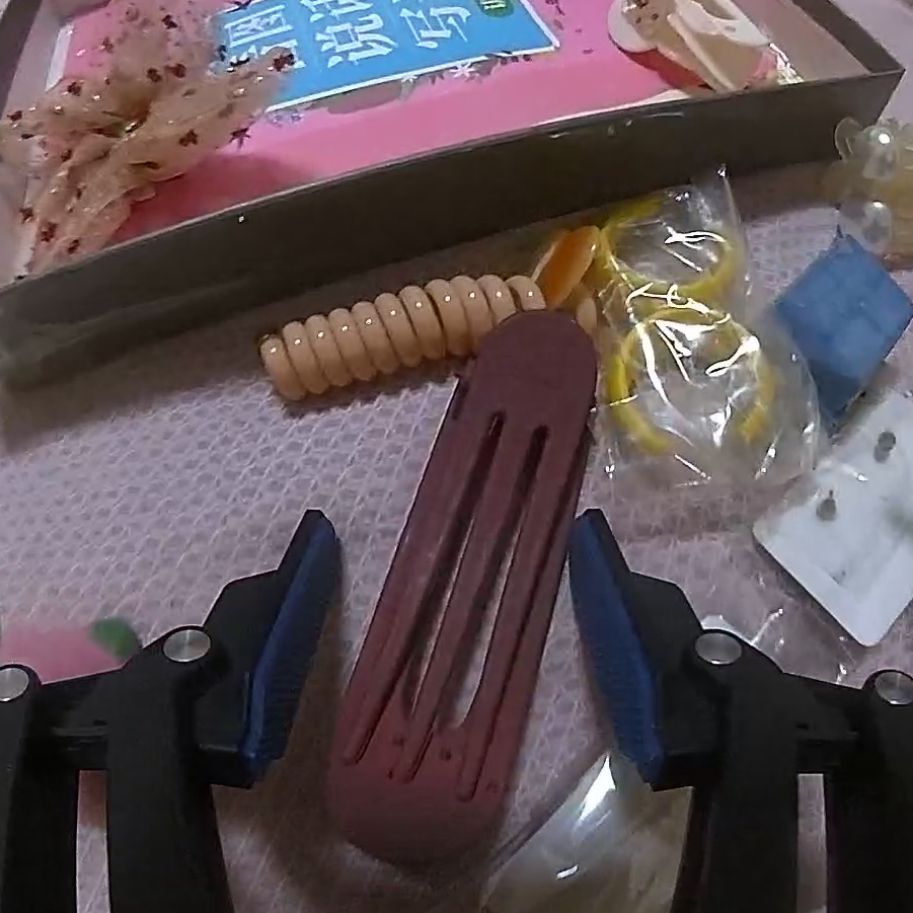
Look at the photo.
Not the length, the width: how wide is the beige spiral clip at (436,320) (centimetres)?

1.7 cm.

How long is it, the beige spiral clip at (436,320)?
A: 1.3 cm
B: 6.3 cm
C: 0.6 cm
D: 2.9 cm

B

What's the as-the-crow-flies distance from the shallow box at (227,233) to the beige spiral clip at (436,320)?
A: 4.9 cm
B: 7.3 cm

A

Find the distance between the shallow box at (227,233) and the camera.
A: 23.5 cm
B: 12.4 cm

B

